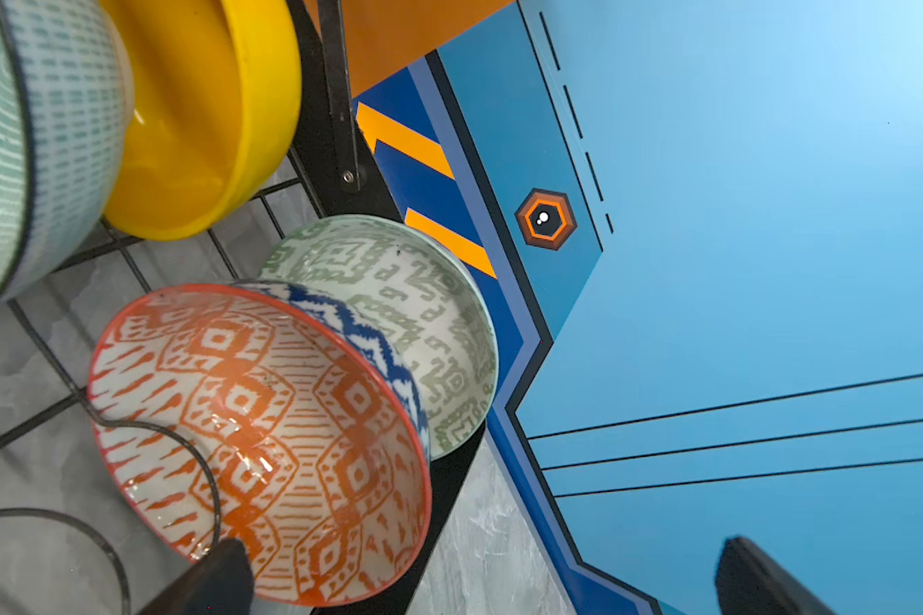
Q: Which way should the orange diamond-patterned bowl at (254, 364) slide to reach the farther side edge of the photo, left or right? Format: JSON
A: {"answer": "right"}
Q: Does moving the orange diamond-patterned bowl at (254, 364) to the image centre require decreasing its x-coordinate? Format: JSON
A: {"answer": "no"}
